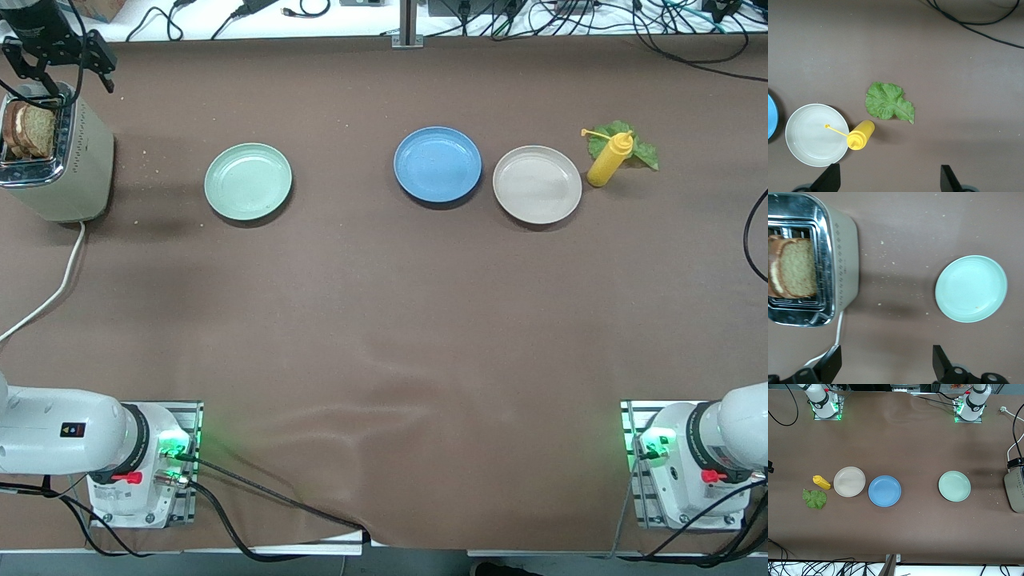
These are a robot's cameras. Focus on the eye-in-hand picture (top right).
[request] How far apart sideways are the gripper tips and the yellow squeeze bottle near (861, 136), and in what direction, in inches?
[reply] 3.4 inches left
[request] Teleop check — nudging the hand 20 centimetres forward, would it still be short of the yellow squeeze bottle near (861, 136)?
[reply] Yes
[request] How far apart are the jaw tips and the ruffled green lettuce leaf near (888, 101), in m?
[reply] 0.373 metres
